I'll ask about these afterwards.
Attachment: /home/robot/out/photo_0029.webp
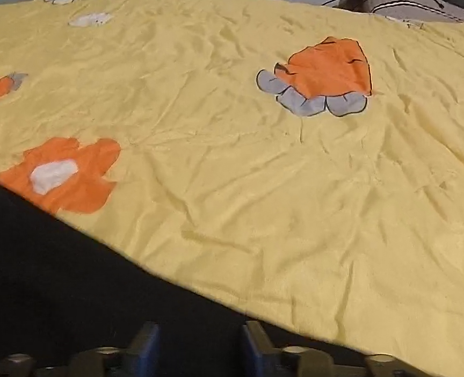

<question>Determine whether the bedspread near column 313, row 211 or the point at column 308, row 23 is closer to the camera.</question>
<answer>bedspread near column 313, row 211</answer>
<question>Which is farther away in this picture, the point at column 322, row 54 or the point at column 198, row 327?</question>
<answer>point at column 322, row 54</answer>
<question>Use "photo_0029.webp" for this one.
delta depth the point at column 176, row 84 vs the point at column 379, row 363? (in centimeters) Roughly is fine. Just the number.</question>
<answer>26</answer>
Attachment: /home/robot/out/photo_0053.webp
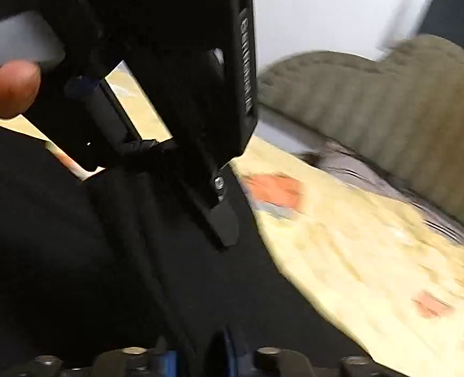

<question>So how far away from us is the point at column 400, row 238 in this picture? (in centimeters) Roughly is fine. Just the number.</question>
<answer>62</answer>
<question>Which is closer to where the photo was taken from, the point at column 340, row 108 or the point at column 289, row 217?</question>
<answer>point at column 289, row 217</answer>
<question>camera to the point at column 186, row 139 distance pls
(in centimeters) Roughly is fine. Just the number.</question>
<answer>17</answer>
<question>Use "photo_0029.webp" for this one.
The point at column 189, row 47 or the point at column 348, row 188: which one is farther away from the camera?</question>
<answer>point at column 189, row 47</answer>
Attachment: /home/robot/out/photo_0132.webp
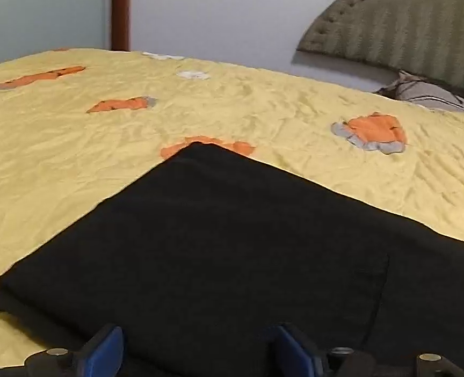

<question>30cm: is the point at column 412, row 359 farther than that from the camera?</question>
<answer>No</answer>
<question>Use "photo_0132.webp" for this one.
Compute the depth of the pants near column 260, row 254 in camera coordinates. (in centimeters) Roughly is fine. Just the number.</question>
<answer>22</answer>
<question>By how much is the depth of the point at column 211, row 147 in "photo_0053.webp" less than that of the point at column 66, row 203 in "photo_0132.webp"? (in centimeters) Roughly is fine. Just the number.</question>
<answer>11</answer>
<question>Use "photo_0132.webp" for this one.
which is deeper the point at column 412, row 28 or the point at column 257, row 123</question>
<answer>point at column 412, row 28</answer>
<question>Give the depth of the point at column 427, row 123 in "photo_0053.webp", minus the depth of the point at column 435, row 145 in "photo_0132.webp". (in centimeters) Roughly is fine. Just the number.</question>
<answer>79</answer>
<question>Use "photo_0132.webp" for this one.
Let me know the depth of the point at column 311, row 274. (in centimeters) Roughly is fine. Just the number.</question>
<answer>21</answer>
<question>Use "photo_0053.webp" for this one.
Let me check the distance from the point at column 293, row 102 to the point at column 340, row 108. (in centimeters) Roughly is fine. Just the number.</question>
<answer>17</answer>
